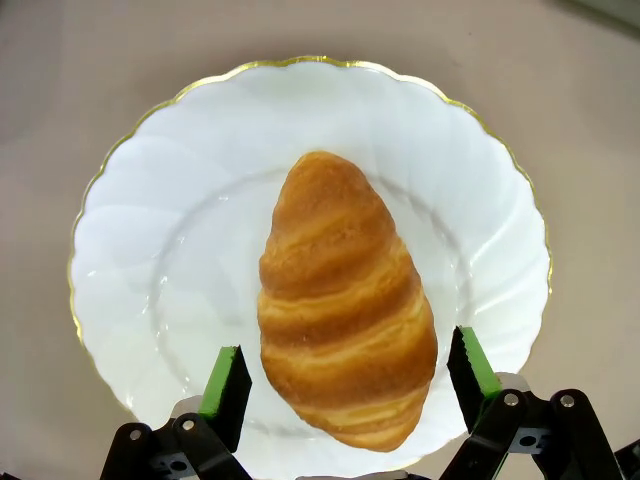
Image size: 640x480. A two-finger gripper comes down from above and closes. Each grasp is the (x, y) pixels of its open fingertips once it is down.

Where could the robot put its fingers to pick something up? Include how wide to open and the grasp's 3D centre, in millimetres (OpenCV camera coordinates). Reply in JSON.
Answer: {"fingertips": [[235, 332], [453, 323]], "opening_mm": 89, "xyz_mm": [11, 34, 140]}

